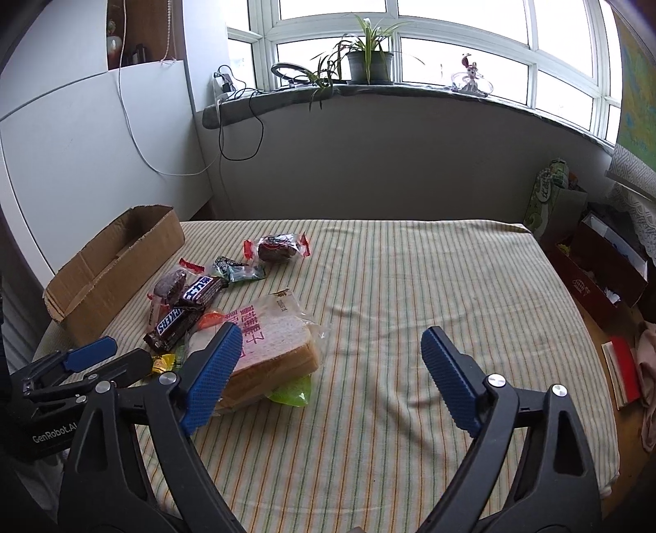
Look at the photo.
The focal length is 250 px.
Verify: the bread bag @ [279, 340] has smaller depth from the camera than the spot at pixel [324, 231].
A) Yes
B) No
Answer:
A) Yes
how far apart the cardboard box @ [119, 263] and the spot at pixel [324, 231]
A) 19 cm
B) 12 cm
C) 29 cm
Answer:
C) 29 cm
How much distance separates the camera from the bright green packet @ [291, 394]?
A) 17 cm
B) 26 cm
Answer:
A) 17 cm
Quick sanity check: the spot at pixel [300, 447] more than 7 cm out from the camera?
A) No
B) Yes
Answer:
B) Yes
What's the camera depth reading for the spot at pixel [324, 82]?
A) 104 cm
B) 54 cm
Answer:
B) 54 cm
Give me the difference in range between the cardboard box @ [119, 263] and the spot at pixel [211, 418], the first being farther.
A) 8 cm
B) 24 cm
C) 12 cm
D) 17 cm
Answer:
A) 8 cm
